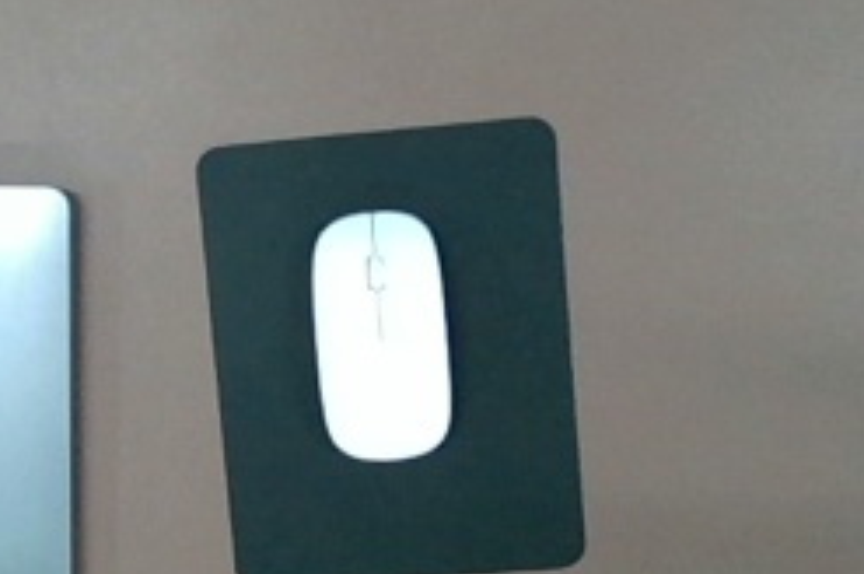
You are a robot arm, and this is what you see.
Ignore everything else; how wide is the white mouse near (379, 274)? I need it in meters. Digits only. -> 0.058
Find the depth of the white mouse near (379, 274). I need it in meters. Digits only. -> 0.606
